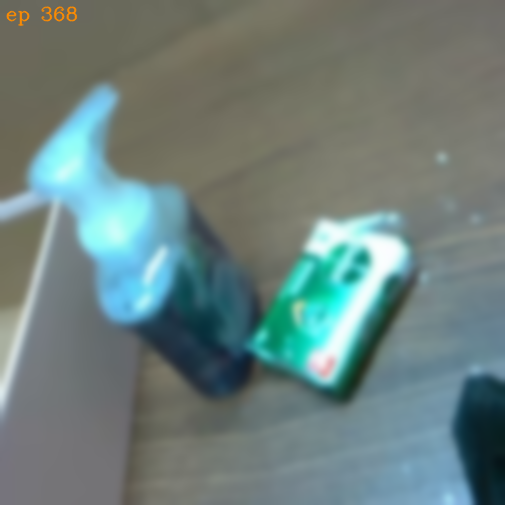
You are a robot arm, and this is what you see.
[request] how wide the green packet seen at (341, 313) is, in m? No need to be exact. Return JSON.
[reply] {"answer_m": 0.06}
